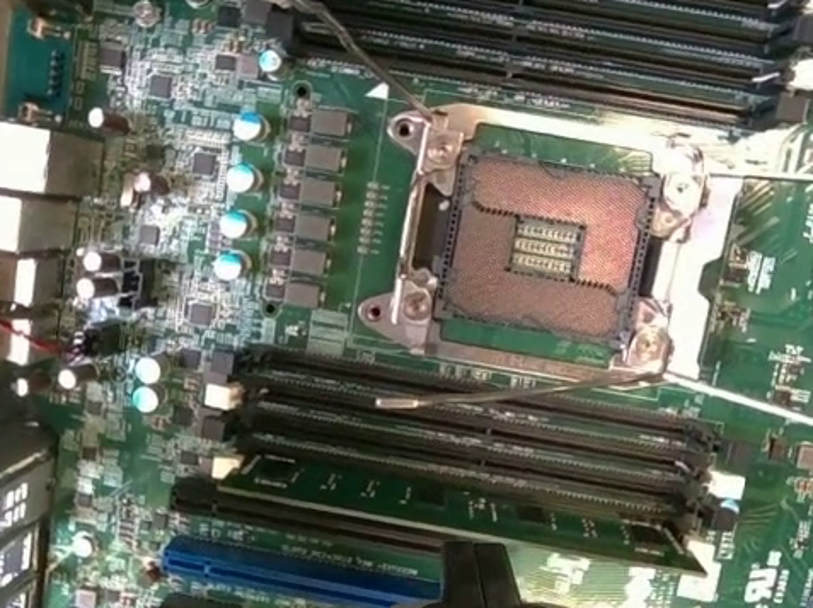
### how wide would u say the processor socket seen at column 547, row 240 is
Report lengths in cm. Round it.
Just about 6 centimeters.

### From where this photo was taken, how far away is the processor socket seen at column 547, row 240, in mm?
202 millimeters or so.

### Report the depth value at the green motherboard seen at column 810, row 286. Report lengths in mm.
The green motherboard seen at column 810, row 286 sits about 200 millimeters away.

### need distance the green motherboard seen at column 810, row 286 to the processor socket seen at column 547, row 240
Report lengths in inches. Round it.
Close to 3 inches.

